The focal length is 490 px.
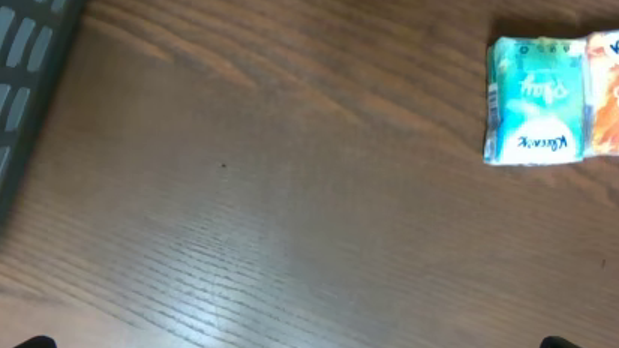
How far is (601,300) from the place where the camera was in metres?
0.328

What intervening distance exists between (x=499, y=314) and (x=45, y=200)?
12.56 inches

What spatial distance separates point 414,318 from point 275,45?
205mm

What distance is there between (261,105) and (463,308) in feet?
0.630

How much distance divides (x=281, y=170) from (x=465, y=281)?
0.144 metres

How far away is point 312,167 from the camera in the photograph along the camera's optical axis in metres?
0.324

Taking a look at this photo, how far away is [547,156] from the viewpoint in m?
0.294

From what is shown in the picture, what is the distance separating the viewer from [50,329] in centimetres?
33.0

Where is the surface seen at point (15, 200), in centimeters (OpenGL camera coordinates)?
(-20.2, -1.8, -32.4)

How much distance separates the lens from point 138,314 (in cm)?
32.9

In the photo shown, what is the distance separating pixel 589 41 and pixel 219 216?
0.252 metres

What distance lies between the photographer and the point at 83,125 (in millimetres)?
323

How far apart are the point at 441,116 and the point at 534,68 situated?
61 mm

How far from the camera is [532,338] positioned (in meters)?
0.330

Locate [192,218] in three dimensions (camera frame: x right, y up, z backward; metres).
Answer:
(-0.079, -0.030, -0.326)

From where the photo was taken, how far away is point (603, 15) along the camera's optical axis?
320 mm

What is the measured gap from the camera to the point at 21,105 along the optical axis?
275 millimetres

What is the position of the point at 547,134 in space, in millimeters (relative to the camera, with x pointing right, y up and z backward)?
(139, 23, -291)
